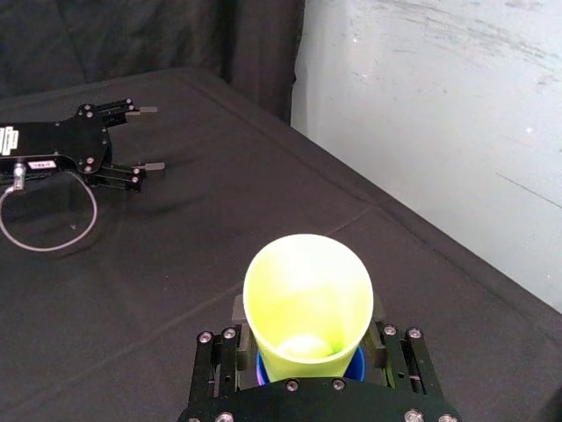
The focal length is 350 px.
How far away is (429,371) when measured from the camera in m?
0.141

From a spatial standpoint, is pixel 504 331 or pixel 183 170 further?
pixel 183 170

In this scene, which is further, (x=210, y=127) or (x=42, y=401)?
(x=210, y=127)

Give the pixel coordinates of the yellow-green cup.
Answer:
(306, 294)

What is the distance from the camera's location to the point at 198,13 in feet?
2.363

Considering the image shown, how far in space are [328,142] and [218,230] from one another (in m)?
0.630

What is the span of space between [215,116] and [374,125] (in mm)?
378

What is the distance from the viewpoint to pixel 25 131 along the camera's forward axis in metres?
0.324

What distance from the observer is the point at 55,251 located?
0.375 metres

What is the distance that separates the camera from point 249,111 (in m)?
0.632

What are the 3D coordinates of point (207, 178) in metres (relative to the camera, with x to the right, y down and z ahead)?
(-0.106, -0.052, 0.480)

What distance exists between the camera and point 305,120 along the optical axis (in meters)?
1.013

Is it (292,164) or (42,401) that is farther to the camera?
(292,164)

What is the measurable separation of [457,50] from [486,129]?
0.142 m

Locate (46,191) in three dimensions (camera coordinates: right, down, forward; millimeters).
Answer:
(-309, -33, 444)

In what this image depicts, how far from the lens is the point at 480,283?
36.3 cm

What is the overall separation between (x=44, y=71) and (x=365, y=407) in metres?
0.791

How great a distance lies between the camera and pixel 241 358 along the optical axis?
0.152 m
